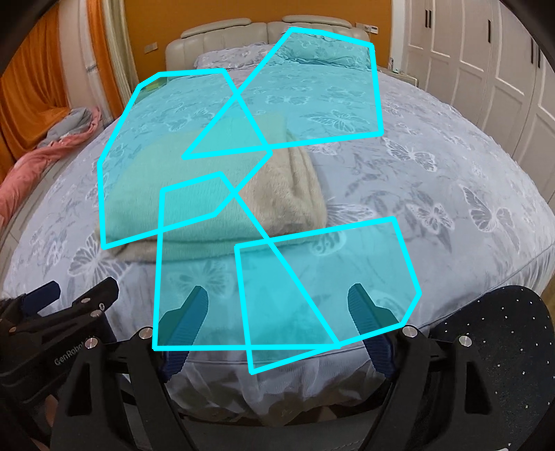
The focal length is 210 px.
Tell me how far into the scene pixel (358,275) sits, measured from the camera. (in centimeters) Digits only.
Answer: 19.0
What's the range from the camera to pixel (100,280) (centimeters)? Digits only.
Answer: 19.3
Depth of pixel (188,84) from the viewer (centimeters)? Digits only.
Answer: 97.9
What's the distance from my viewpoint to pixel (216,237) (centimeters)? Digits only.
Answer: 18.2
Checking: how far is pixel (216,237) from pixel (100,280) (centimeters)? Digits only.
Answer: 17.7
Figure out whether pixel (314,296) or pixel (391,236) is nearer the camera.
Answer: pixel (314,296)
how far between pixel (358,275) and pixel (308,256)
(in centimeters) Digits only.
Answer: 5.1
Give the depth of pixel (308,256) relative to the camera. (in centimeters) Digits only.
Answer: 20.6
